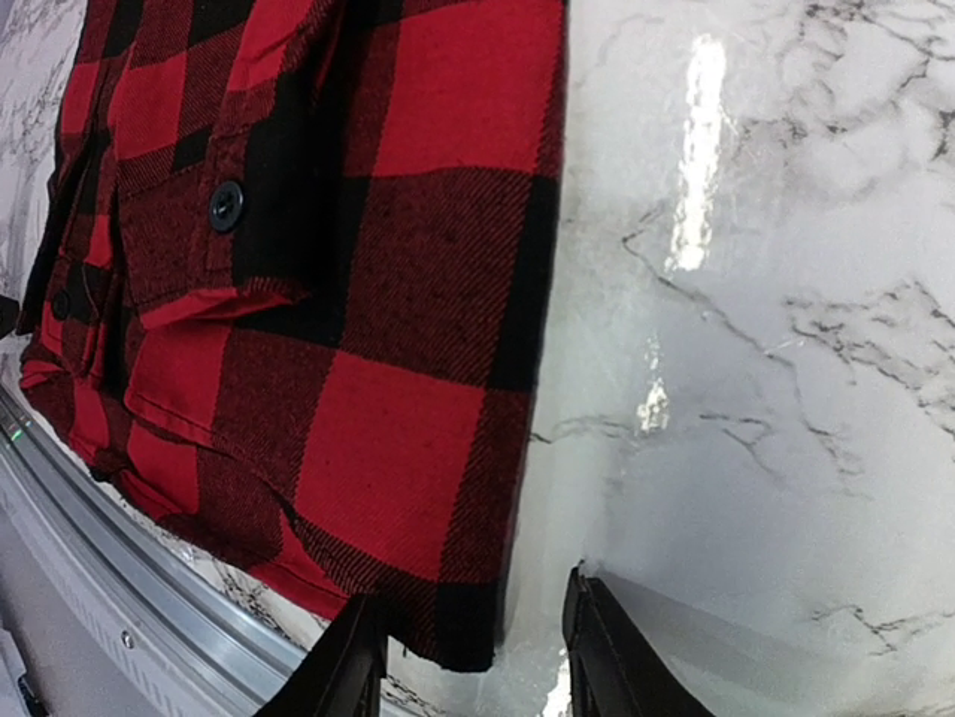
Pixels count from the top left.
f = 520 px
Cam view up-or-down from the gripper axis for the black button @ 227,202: up
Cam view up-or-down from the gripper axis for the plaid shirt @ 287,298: up
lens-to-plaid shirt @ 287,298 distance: 4.2in
